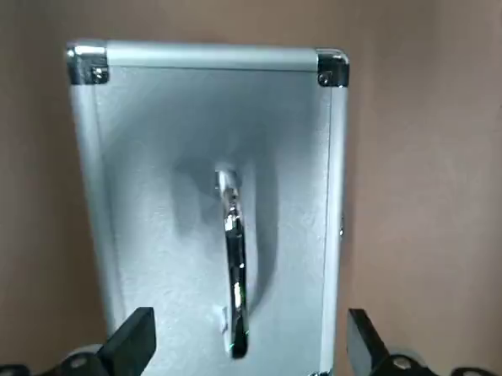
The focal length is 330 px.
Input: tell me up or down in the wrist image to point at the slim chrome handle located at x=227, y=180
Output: Up
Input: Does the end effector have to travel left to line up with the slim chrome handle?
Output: Yes
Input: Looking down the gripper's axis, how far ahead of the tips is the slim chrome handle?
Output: 38 millimetres
